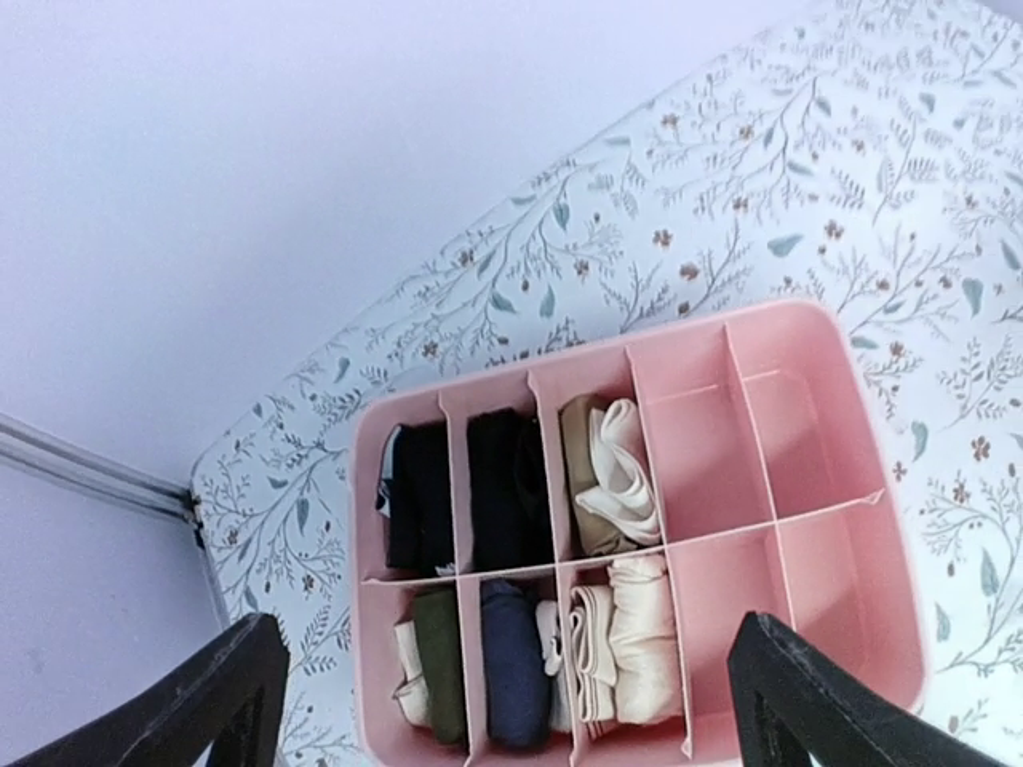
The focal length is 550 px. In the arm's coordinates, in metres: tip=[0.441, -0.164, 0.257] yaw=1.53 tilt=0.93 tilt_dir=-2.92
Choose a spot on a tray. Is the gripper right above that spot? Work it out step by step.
Tray: pixel (828, 576)
Spot straight below the gripper: (636, 624)
Offset right in the picture ≈ 0.119 m
Offset up in the picture ≈ 0.014 m
Picture right, in the arm's axes = (cos(yaw), sin(yaw)) = (cos(1.53), sin(1.53)) = (0.041, 0.999)
Picture up, in the arm's axes = (-sin(yaw), cos(yaw)) = (-0.999, 0.041)
Move = offset right * picture right + offset up * picture up = 0.119 * (0.041, 0.999) + 0.014 * (-0.999, 0.041) = (-0.009, 0.119) m
Goal = tip + move = (0.441, -0.164) + (-0.009, 0.119) = (0.432, -0.045) m
Distance to move = sqrt((-0.009)^2 + 0.119^2) = 0.119 m
Lined up (within 0.02 m)? 0.119 >= 0.02, so no
